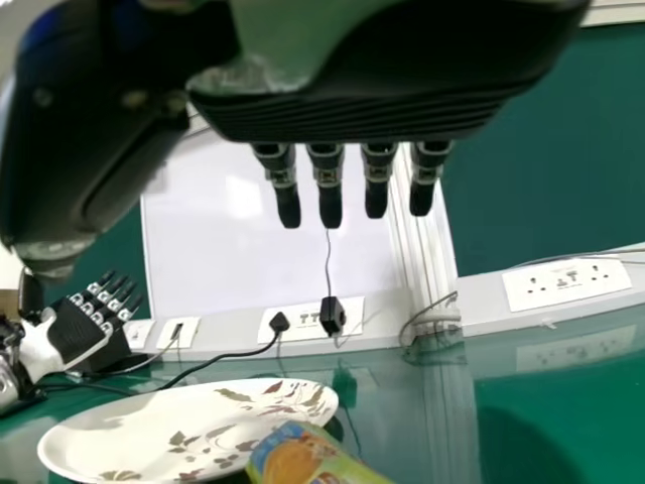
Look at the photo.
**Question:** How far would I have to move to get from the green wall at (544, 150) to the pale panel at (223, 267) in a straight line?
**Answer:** 27.6 in

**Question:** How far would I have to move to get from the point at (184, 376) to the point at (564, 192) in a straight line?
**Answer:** 29.6 in

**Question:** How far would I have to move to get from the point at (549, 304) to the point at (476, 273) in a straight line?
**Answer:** 5.8 in

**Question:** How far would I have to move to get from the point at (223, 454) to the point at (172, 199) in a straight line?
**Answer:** 29.6 in

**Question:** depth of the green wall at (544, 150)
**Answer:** 25.1 in

